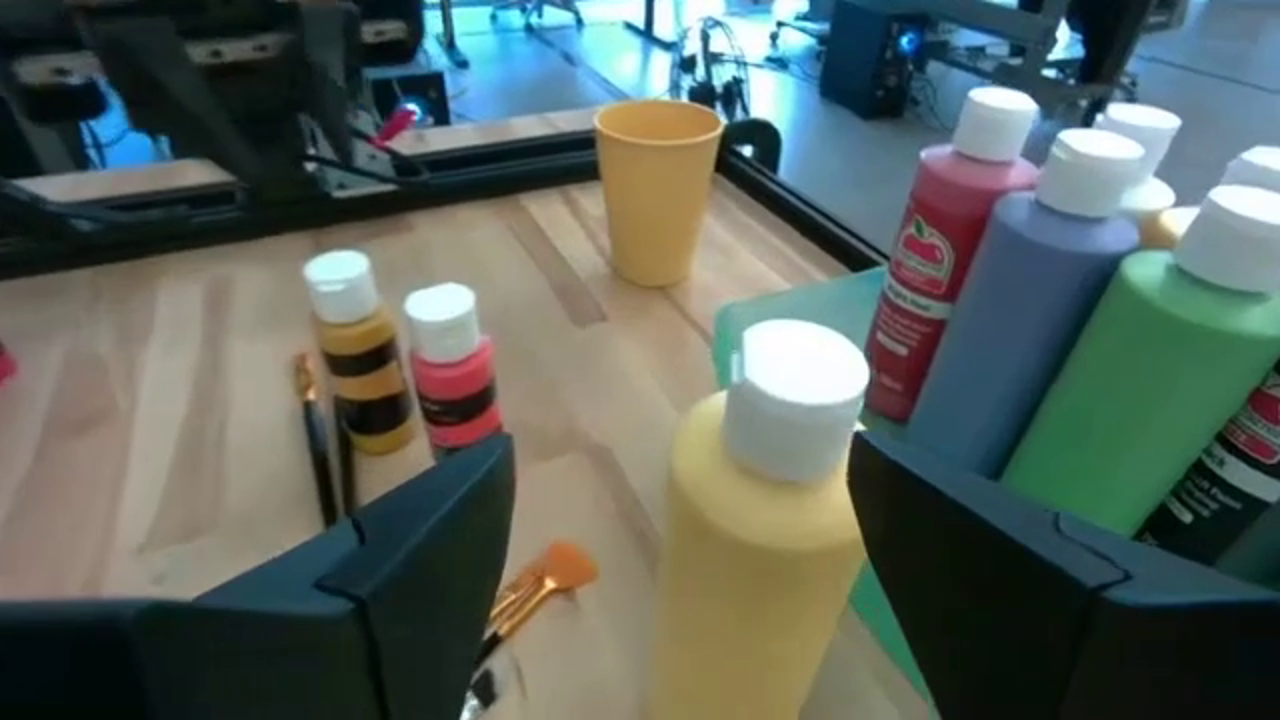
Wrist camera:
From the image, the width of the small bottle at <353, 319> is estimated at 31 mm.
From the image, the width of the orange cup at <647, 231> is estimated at 65 mm.
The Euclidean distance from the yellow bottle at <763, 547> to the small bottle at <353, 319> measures 212 mm.
